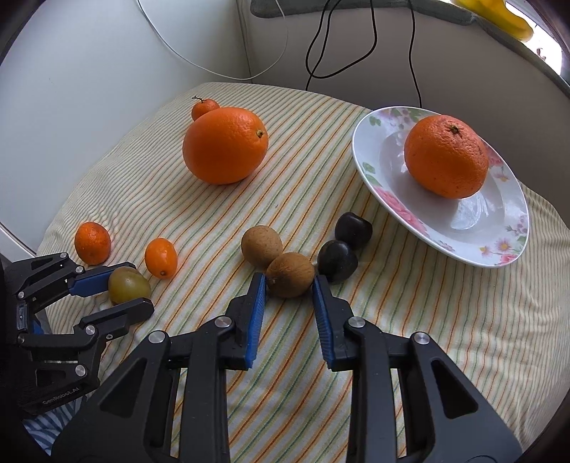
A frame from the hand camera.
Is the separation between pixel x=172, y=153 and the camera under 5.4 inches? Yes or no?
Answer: no
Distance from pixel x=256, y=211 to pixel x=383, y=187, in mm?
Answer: roughly 94 millimeters
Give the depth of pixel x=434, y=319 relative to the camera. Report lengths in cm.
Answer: roughly 11 centimeters
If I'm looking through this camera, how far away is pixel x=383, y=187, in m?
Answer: roughly 0.14 meters
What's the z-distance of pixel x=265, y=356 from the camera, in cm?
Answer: roughly 11 centimeters
